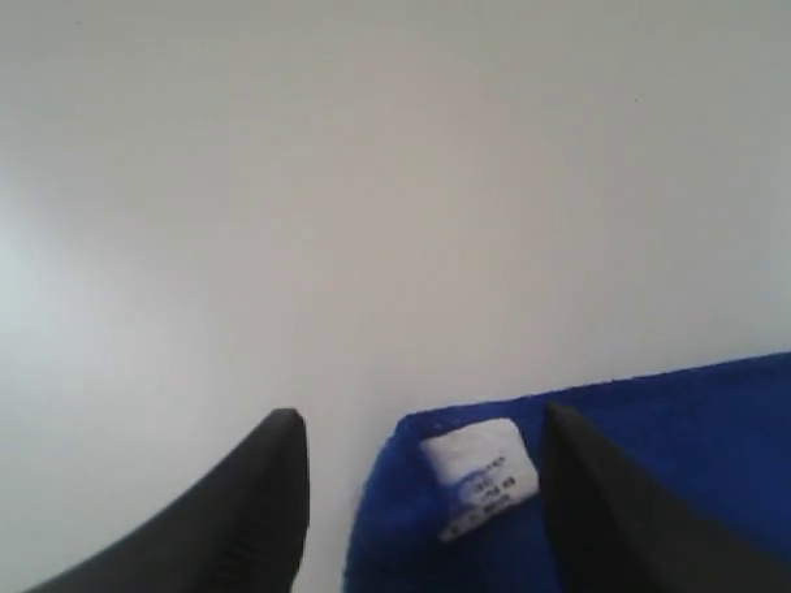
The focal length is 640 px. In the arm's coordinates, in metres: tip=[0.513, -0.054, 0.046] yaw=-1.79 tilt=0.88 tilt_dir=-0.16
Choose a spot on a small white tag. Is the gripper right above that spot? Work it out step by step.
Small white tag: pixel (482, 461)
Going straight down, the gripper lands at: (431, 498)
Offset right in the picture ≈ 0.013 m
Offset up in the picture ≈ 0.008 m
Picture right, in the arm's axes = (cos(yaw), sin(yaw)) = (cos(-1.79), sin(-1.79)) = (-0.217, -0.976)
Picture up, in the arm's axes = (-sin(yaw), cos(yaw)) = (0.976, -0.217)
Move = offset right · picture right + offset up · picture up = 0.013 · (-0.217, -0.976) + 0.008 · (0.976, -0.217) = (0.005, -0.014) m
Goal = tip + move = (0.513, -0.054) + (0.005, -0.014) = (0.518, -0.068) m
Length of the move = √(0.005² + (-0.014)²) = 0.015 m
Lined up (within 0.02 m)? 0.015 < 0.02, so yes
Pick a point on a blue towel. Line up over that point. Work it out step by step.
Blue towel: pixel (735, 434)
Going straight down, the gripper lands at: (431, 498)
Offset right in the picture ≈ 0.075 m
Offset up in the picture ≈ 0.015 m
Picture right, in the arm's axes = (cos(yaw), sin(yaw)) = (cos(-1.79), sin(-1.79)) = (-0.217, -0.976)
Picture up, in the arm's axes = (-sin(yaw), cos(yaw)) = (0.976, -0.217)
Move = offset right · picture right + offset up · picture up = 0.075 · (-0.217, -0.976) + 0.015 · (0.976, -0.217) = (-0.002, -0.076) m
Goal = tip + move = (0.513, -0.054) + (-0.002, -0.076) = (0.511, -0.130) m
Length of the move = √((-0.002)² + (-0.076)²) = 0.076 m
Lined up before the move (within 0.02 m)? 0.076 ≥ 0.02, so no
